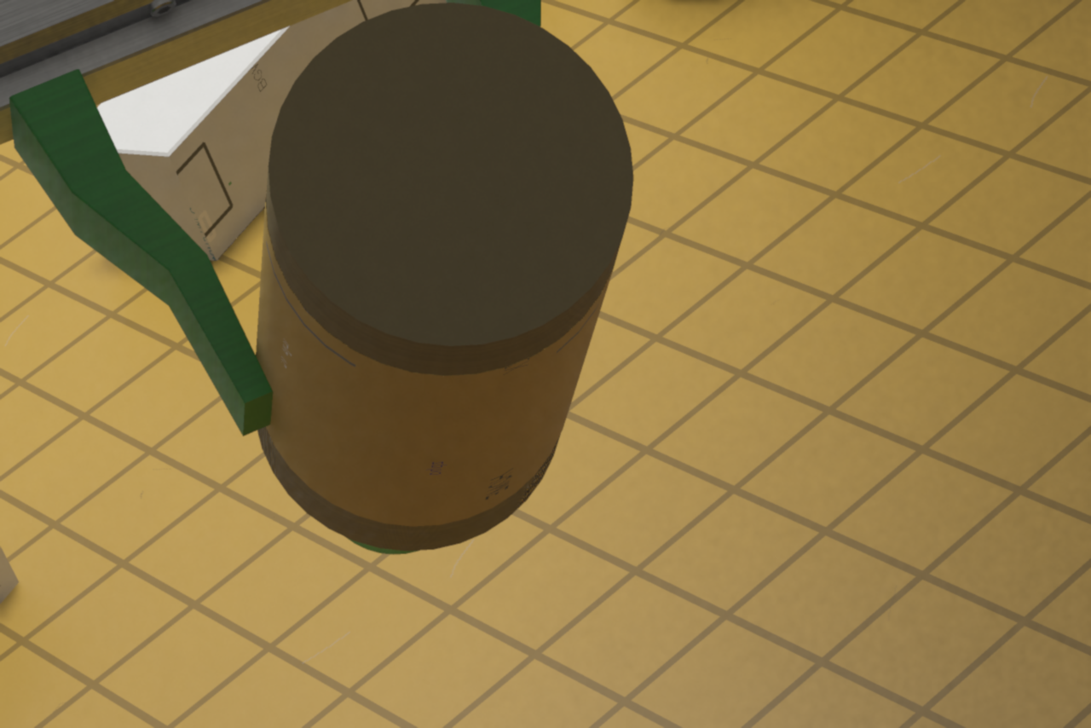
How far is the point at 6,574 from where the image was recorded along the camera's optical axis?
3.568 feet

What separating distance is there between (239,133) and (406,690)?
252 millimetres

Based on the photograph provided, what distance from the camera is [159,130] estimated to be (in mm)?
1182

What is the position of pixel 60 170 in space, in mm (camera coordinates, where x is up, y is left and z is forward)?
(34, 85, 703)

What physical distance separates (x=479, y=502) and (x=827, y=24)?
1.637 ft

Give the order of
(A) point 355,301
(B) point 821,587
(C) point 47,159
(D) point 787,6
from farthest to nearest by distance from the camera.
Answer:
(D) point 787,6 > (B) point 821,587 > (C) point 47,159 > (A) point 355,301

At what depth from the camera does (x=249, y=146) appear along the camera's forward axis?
119.8 cm

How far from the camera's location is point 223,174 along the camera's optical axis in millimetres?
1190

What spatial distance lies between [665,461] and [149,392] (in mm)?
179

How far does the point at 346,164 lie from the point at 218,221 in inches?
22.27

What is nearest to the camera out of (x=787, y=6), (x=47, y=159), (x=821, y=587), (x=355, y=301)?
(x=355, y=301)

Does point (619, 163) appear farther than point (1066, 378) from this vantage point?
No

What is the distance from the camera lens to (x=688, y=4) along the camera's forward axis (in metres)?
1.22

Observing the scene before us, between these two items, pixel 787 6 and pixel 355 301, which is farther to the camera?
pixel 787 6

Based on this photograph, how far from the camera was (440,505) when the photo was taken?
2.321ft

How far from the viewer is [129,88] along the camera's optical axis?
728mm

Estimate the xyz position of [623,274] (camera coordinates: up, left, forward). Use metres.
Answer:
(0.025, -0.022, 1.116)

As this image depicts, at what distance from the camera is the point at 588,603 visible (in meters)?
1.00

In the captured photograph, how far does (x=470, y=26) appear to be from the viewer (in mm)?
637

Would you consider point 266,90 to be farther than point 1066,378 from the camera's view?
Yes

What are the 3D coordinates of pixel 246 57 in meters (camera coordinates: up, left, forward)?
(0.091, 0.089, 1.200)

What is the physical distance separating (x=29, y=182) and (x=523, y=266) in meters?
0.66

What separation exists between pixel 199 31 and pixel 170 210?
470 millimetres
